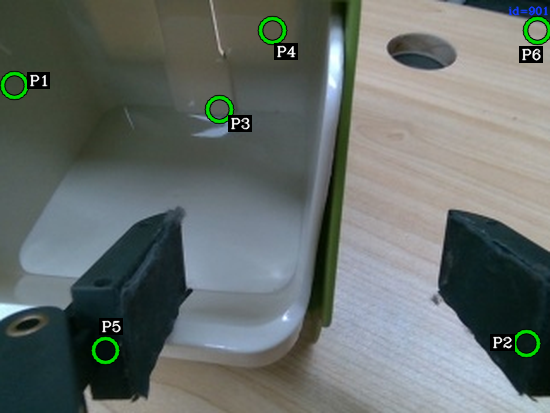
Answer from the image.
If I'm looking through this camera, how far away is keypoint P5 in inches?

2.5 inches.

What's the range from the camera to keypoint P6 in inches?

11.4 inches.

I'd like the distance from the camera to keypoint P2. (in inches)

2.7 inches.

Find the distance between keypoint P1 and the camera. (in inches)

7.0 inches.

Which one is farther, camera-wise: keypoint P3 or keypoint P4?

Keypoint P3.

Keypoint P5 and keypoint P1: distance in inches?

6.7 inches.

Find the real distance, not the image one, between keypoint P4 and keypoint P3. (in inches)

2.4 inches.

